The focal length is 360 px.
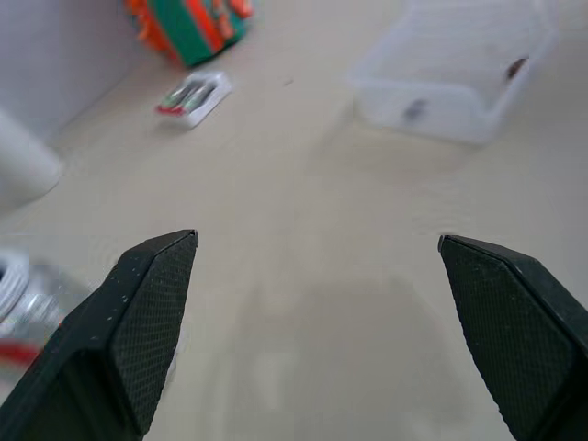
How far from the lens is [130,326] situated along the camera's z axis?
6.3cm

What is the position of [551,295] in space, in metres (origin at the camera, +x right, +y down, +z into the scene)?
(0.048, 0.014, 0.066)

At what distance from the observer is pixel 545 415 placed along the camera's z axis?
6.3cm

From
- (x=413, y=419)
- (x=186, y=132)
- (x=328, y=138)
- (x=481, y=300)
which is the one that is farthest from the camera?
(x=186, y=132)

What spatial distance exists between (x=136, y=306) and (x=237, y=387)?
0.18 metres

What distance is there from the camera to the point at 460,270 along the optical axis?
0.309 ft

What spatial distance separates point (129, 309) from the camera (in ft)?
0.21

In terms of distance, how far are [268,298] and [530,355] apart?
198mm

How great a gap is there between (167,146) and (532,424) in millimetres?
454

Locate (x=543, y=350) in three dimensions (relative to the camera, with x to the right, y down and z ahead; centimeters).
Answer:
(4.4, 2.3, 6.3)

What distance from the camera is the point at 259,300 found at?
25.4 centimetres

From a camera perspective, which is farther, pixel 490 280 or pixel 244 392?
pixel 244 392

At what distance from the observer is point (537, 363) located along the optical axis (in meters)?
0.07

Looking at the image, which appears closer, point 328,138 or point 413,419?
point 413,419

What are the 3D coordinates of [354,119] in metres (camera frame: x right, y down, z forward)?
(0.055, -0.093, 0.331)

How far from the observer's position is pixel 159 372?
0.243 feet

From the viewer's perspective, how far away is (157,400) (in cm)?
7.3

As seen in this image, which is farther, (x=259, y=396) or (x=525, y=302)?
(x=259, y=396)

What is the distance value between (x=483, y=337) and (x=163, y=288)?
2.85 inches

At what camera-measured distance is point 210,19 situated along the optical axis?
1.647 ft

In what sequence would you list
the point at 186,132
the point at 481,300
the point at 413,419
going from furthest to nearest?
the point at 186,132 → the point at 413,419 → the point at 481,300
